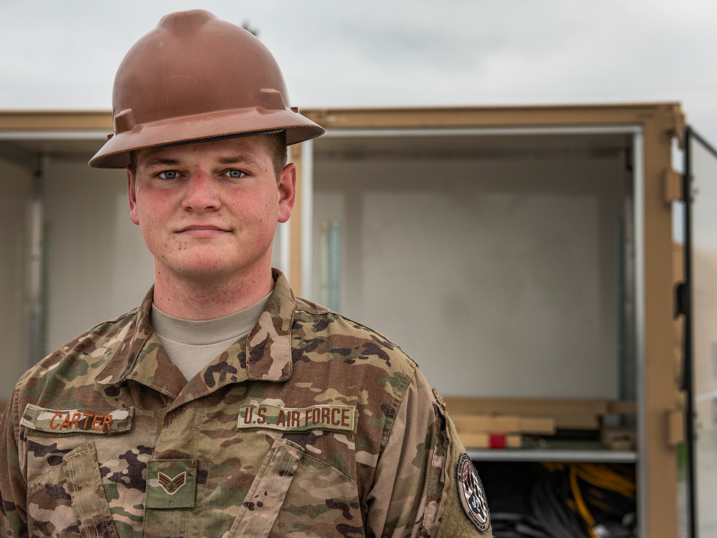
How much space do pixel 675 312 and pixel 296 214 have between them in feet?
5.01

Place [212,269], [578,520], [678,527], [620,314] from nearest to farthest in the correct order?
[212,269]
[678,527]
[578,520]
[620,314]

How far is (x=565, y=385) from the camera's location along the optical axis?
3850mm

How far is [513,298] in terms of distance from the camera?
12.8 ft

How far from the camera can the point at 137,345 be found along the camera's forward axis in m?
1.08

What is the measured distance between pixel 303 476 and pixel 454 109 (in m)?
2.09

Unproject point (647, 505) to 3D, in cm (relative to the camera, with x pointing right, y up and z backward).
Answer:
(109, -89, -264)

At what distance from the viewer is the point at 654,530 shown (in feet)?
8.67

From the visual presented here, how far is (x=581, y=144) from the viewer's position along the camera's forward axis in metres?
3.61

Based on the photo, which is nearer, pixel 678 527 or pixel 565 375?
pixel 678 527

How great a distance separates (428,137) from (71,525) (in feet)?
8.57

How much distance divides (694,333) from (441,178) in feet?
5.44

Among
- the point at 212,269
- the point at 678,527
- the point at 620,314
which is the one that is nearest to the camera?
the point at 212,269

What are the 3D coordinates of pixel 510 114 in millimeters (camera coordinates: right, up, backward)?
(609, 617, -2786)

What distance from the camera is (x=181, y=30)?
105cm

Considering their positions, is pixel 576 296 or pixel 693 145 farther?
pixel 576 296

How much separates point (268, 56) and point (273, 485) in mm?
668

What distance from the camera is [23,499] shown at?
1093 millimetres

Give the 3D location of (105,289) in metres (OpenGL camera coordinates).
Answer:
(-1.46, -0.12, -3.97)

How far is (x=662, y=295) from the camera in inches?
106

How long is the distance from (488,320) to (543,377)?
43 centimetres

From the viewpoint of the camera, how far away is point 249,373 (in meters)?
1.03

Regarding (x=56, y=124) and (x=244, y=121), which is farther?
(x=56, y=124)
